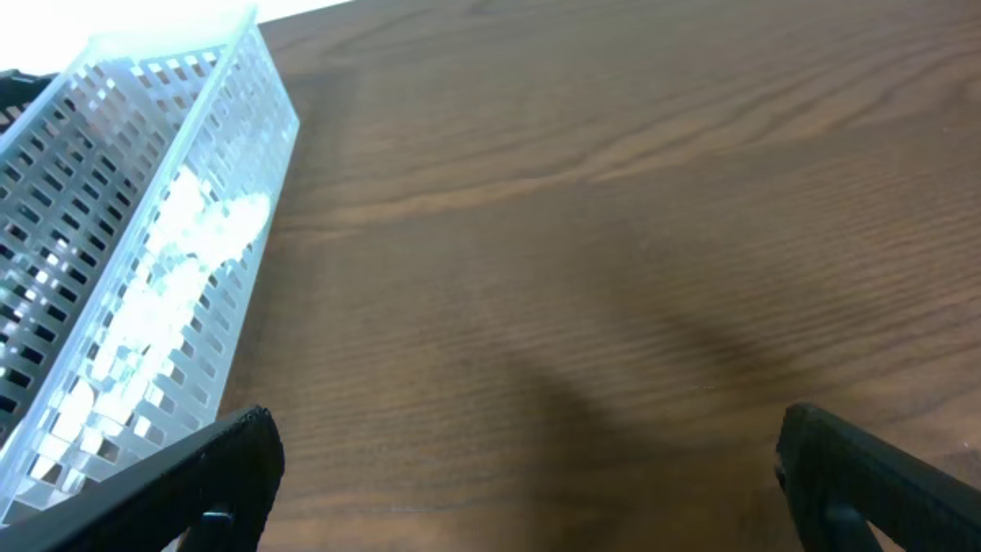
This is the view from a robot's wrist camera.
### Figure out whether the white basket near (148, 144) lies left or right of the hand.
The answer is left.

